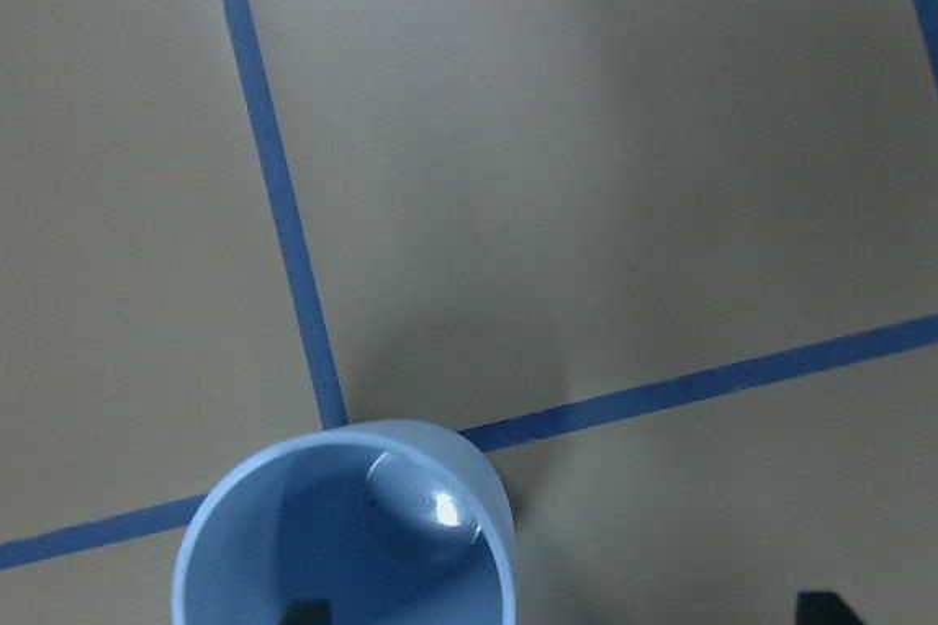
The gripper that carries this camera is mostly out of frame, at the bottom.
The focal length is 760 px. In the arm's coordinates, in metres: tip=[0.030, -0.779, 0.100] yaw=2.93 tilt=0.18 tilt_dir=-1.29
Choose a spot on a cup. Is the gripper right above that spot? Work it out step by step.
Cup: pixel (377, 517)
Spot straight below the gripper: (564, 520)
Gap right in the image ≈ -0.064 m
Gap up in the image ≈ 0.002 m
Image right, in the arm's axes = (cos(yaw), sin(yaw)) = (cos(2.93), sin(2.93)) = (-0.978, 0.210)
Image up, in the arm's axes = (-sin(yaw), cos(yaw)) = (-0.210, -0.978)
Move = gap right * image right + gap up * image up = -0.064 * (-0.978, 0.210) + 0.002 * (-0.210, -0.978) = (0.062, -0.015) m
New position = tip + move = (0.030, -0.779) + (0.062, -0.015) = (0.092, -0.794) m
Distance to move = sqrt(0.062^2 + (-0.015)^2) = 0.064 m
Lined up (within 0.02 m)? 0.064 >= 0.02, so no
